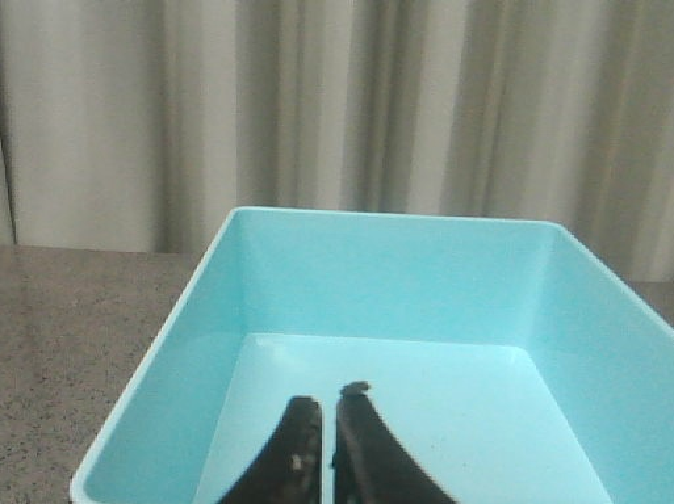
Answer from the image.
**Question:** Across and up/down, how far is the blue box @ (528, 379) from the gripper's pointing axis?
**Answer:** right: 146 millimetres and down: 147 millimetres

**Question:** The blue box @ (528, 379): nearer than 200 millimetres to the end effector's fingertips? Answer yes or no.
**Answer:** no

